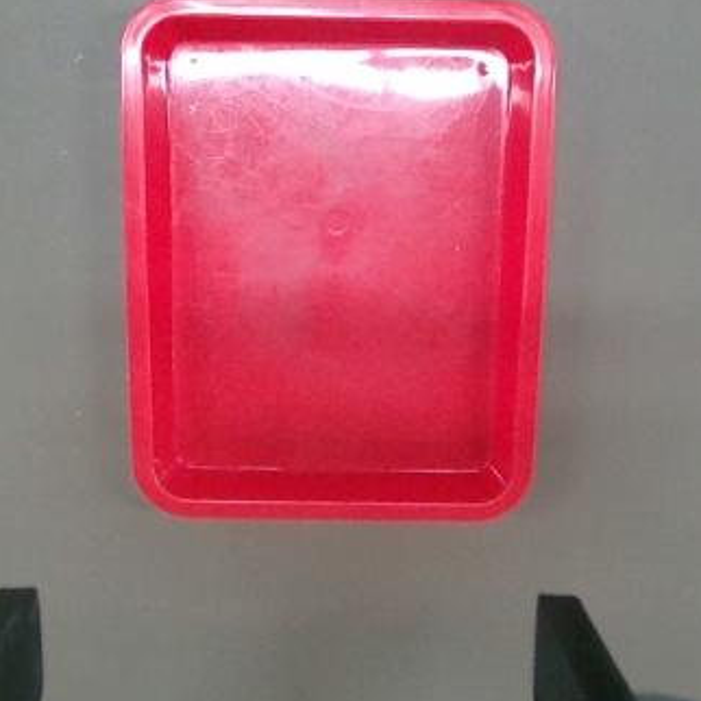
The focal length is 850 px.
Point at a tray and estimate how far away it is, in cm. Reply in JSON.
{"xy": [338, 162], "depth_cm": 54.4}
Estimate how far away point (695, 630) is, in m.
0.604
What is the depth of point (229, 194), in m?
0.547
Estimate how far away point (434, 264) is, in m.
0.556
